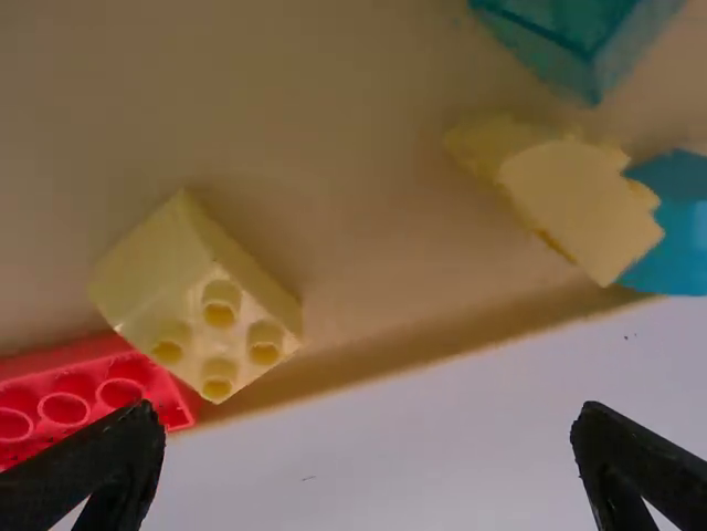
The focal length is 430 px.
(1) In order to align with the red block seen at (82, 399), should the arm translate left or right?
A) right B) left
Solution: B
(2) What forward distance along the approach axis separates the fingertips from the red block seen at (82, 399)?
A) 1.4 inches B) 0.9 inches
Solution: B
